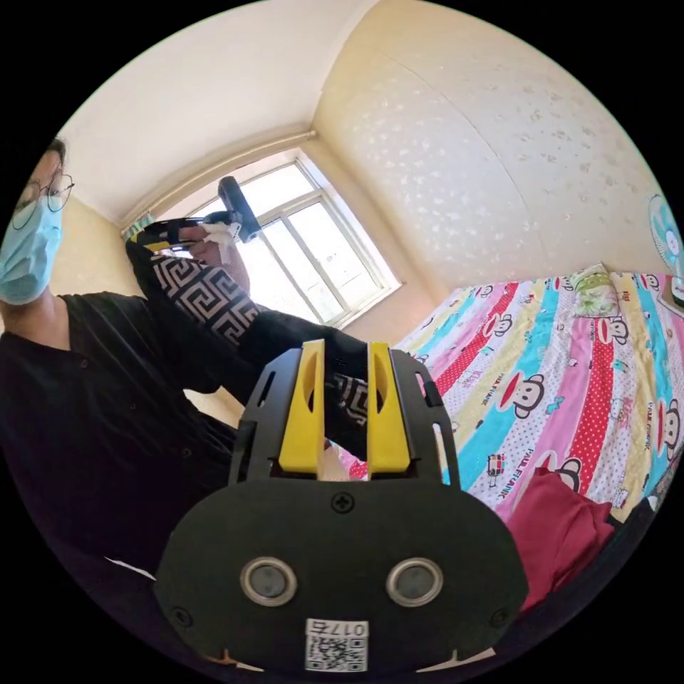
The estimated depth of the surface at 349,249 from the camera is 2.1 meters.
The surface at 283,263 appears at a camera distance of 1.9 meters.
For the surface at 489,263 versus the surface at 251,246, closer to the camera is the surface at 489,263.
